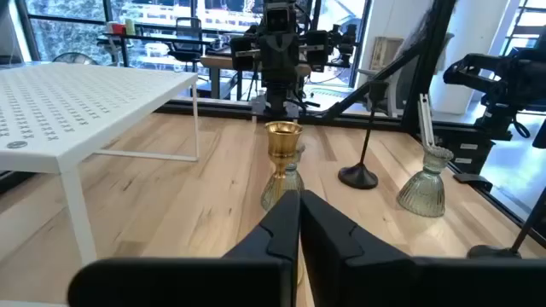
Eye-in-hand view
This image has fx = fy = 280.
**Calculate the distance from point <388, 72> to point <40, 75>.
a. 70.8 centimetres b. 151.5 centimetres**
a

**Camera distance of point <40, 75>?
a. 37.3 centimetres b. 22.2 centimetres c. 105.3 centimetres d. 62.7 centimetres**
a

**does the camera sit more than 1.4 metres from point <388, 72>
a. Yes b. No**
b

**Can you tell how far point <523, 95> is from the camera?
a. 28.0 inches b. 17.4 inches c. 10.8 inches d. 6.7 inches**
a

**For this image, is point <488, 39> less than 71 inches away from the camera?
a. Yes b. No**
b

